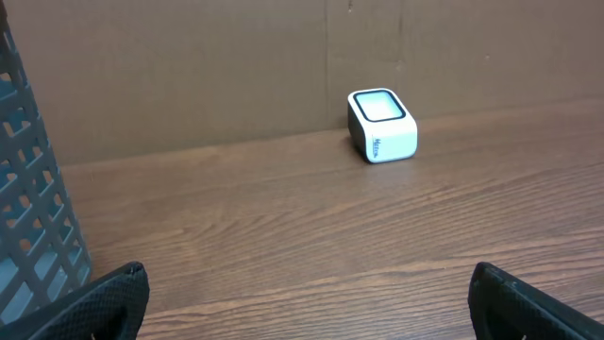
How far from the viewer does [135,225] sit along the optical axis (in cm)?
40.5

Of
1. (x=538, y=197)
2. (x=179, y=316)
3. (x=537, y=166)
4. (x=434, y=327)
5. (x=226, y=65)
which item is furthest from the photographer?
(x=226, y=65)

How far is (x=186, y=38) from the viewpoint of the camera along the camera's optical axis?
53.4 centimetres

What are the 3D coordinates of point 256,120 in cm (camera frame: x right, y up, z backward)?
(-9.4, 10.1, -61.8)

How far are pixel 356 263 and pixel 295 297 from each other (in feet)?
0.240

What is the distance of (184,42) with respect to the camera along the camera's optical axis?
53.5 cm

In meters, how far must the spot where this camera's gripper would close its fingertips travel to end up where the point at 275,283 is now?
0.228

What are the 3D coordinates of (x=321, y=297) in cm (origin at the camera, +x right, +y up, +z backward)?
(1.7, -12.0, -29.0)

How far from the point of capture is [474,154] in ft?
1.671

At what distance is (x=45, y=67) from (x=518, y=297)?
700mm

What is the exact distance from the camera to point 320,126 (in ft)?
2.109

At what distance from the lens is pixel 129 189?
1.601 ft

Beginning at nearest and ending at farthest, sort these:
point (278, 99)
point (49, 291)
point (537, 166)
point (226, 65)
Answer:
point (49, 291)
point (537, 166)
point (226, 65)
point (278, 99)

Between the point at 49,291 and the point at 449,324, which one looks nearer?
the point at 49,291

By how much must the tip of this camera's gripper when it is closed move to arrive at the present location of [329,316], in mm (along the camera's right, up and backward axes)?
(25, -96, -176)

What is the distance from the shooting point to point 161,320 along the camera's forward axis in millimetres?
278

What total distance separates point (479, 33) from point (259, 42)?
17.21 inches

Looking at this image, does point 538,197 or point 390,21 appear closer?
point 538,197

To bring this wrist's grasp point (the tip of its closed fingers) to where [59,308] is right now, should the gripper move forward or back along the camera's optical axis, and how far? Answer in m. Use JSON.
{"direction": "back", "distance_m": 0.030}

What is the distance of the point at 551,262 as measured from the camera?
306 millimetres

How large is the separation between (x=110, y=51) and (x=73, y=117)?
14.9cm

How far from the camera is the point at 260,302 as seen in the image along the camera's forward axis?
0.288m

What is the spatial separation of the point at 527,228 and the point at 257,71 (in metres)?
0.483

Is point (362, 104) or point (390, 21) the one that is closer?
point (362, 104)

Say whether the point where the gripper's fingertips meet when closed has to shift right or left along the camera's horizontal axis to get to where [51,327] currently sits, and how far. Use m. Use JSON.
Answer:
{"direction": "left", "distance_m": 0.049}

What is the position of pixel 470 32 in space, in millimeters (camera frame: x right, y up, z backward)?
(331, 273, -601)

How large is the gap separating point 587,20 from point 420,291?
0.718 m
